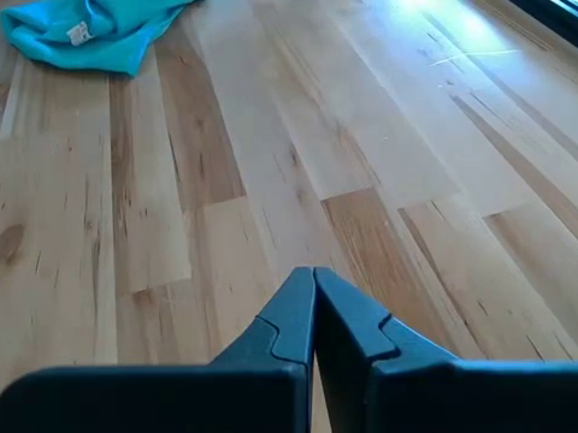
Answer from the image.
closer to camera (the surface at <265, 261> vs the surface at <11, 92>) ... the surface at <265, 261>
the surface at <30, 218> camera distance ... 25.2 centimetres
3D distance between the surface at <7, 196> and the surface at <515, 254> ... 32.9 centimetres
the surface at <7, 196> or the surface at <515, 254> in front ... the surface at <515, 254>
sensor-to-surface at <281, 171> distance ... 27.0 centimetres
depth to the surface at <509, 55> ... 34.7 centimetres
